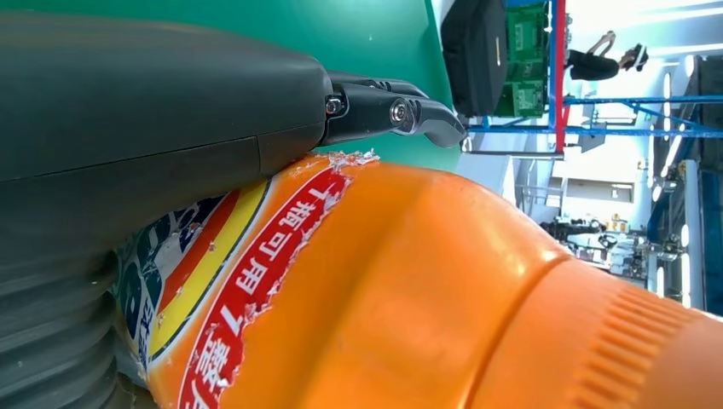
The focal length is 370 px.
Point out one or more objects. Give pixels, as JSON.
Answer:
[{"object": "held bottle", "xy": [410, 282]}]

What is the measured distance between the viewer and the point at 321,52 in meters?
0.51
